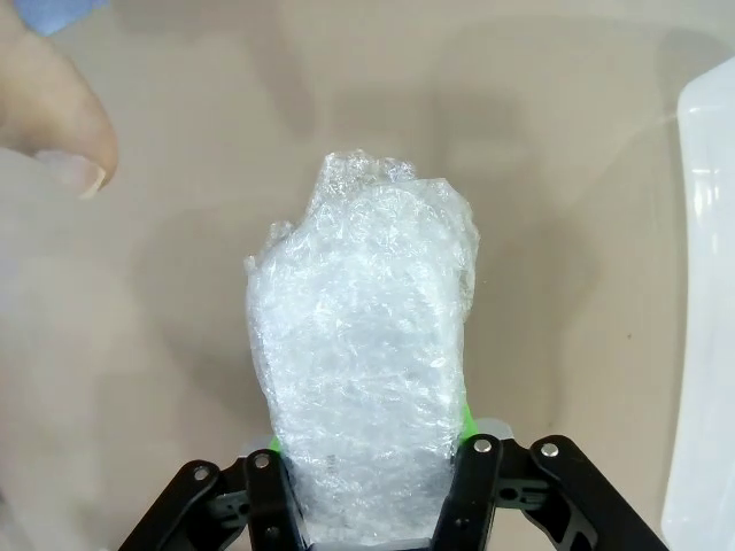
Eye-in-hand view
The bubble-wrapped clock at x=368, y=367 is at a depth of 103 mm.
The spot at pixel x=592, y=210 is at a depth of 171 mm.
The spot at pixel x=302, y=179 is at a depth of 168 mm.
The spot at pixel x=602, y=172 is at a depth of 168 mm.
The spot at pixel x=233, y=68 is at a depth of 158 mm.
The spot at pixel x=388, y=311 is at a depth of 101 mm.
